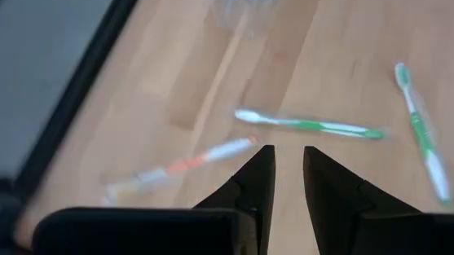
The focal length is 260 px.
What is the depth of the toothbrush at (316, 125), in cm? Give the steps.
Physical size ~ 19.2 cm
Edge pixels: (234, 113), (383, 136)
Apparent size = sqrt((383 - 234)**2 + (136 - 113)**2) = 151 px
Distance from the camera = focal length * physical size / apparent size = 260 * 19.2 / 151 = 33.1 cm
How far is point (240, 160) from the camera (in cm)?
32.6
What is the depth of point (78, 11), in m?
0.354
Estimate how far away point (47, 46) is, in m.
0.345
